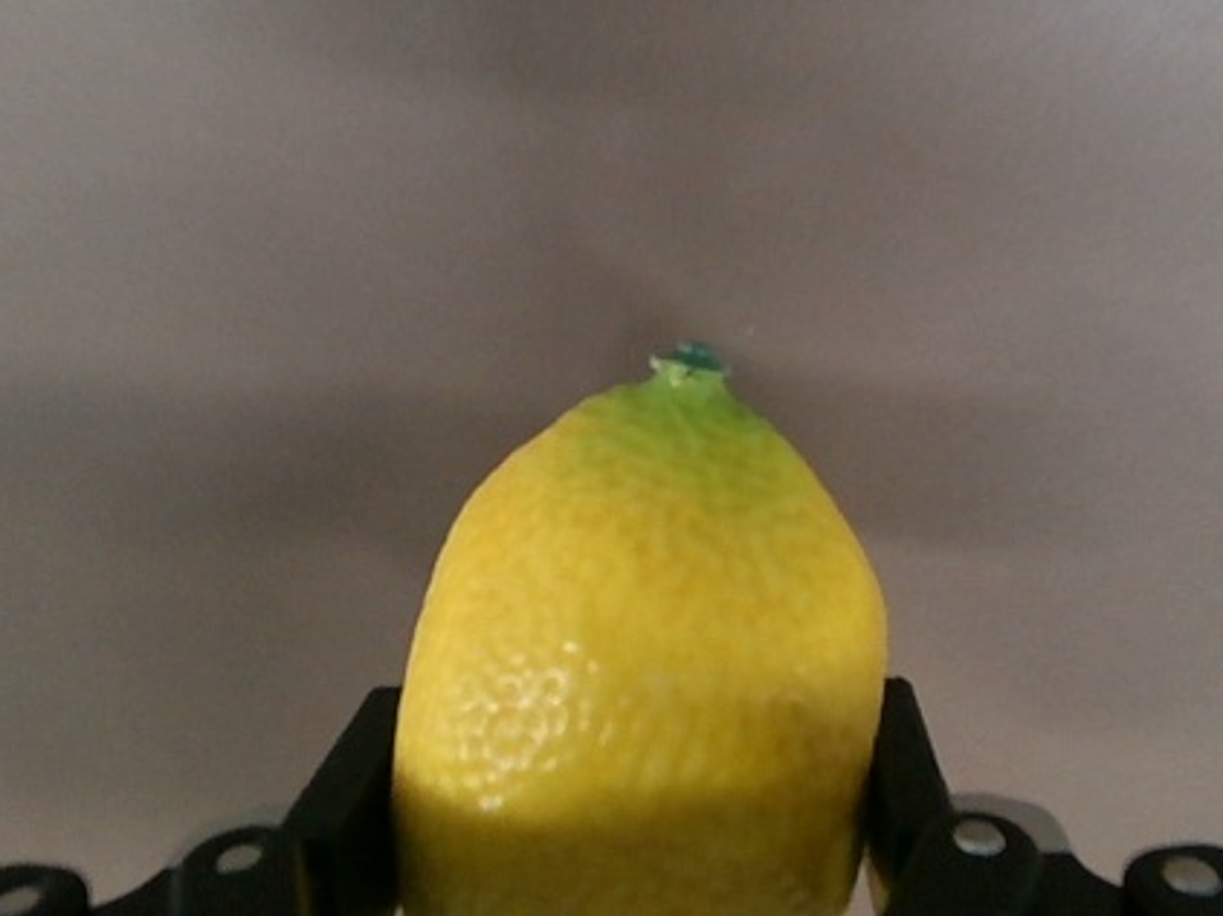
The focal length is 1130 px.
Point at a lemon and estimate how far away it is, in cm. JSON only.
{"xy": [639, 705], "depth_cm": 11.5}
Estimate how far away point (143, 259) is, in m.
0.22
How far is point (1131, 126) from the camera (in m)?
0.18
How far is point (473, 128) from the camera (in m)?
0.20
